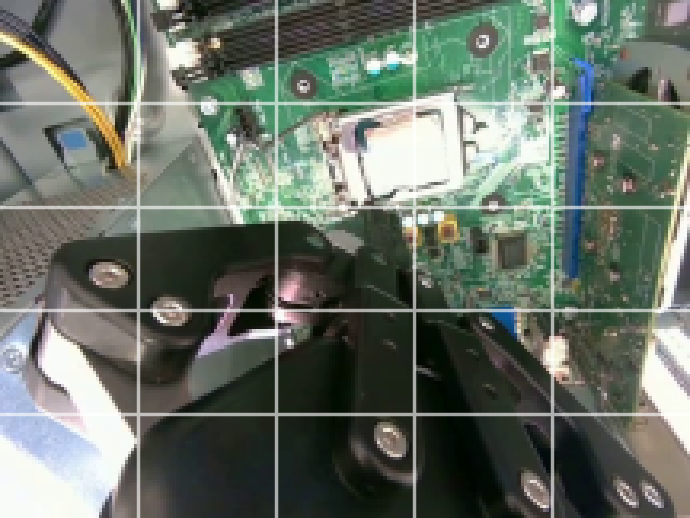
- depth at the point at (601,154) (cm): 16.7
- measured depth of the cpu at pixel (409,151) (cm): 19.2
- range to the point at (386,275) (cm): 11.7
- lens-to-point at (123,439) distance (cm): 6.4
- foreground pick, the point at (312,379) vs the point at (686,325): point at (312,379)
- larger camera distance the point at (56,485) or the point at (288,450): point at (56,485)
